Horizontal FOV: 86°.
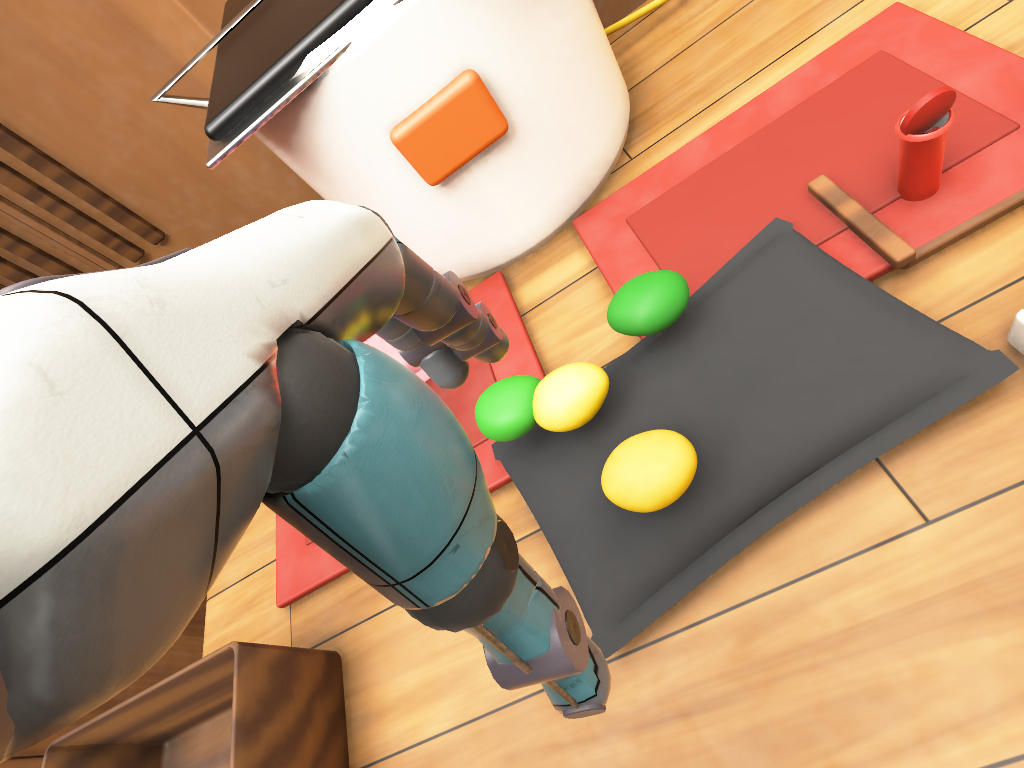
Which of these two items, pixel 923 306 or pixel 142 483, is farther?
pixel 923 306

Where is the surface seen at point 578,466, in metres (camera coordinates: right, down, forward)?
(0.056, 0.069, 0.458)

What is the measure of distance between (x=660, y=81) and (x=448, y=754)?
0.761 meters

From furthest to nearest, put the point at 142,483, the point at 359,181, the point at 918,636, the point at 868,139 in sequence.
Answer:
1. the point at 359,181
2. the point at 868,139
3. the point at 918,636
4. the point at 142,483

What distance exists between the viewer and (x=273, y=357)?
0.089 m

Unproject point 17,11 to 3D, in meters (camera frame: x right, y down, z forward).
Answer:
(-0.806, -0.607, 0.890)

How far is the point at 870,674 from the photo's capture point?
13.24 inches

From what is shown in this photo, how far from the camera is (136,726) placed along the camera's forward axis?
21.13 inches

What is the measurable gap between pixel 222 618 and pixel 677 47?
0.903m

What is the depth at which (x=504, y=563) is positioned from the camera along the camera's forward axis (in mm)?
125

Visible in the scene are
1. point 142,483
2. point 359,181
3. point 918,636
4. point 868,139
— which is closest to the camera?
point 142,483

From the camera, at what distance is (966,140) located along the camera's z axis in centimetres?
43.9

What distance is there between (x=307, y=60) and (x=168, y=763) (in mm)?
717

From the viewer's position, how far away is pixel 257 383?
0.084m

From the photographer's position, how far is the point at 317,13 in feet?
1.518

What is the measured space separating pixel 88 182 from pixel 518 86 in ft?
3.448

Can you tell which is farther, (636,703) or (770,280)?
(770,280)

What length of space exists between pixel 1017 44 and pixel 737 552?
50.3cm

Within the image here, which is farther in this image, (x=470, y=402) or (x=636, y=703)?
(x=470, y=402)

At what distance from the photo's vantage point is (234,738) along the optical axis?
0.409 m

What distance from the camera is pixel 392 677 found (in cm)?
50.1

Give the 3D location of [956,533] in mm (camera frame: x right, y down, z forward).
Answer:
(281, 95, 346)

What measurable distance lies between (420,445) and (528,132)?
52.3 cm
